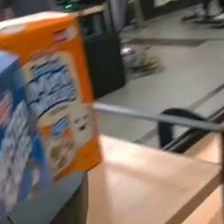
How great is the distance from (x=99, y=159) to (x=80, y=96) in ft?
0.194

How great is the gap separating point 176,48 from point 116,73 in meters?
1.630

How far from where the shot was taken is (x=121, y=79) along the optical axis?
3842 millimetres

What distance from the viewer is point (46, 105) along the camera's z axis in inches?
10.29

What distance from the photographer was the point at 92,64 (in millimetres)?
3558

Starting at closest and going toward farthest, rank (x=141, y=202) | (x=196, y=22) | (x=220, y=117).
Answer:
(x=141, y=202) < (x=220, y=117) < (x=196, y=22)

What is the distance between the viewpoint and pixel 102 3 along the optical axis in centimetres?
385.8

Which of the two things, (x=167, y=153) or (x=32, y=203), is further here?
(x=167, y=153)

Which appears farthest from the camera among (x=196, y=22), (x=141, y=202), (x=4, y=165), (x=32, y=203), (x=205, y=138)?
(x=196, y=22)

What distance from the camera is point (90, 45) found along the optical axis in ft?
11.479

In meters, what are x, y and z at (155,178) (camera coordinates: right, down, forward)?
(0.033, 0.051, 0.271)

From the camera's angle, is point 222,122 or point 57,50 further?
point 222,122

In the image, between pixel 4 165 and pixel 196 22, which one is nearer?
pixel 4 165

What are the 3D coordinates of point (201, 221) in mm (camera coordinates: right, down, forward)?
(111, 136, 437)

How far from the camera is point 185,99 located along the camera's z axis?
3236 millimetres

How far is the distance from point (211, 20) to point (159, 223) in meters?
6.209

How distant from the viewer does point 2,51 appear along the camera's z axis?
234 mm

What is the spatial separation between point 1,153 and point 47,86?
0.306ft

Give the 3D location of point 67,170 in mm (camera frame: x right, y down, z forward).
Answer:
(-34, 46, 283)

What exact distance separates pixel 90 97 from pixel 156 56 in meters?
4.698

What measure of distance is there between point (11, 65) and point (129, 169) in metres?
0.132

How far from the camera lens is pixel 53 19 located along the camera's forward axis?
0.864ft

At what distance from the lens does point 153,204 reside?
0.795ft
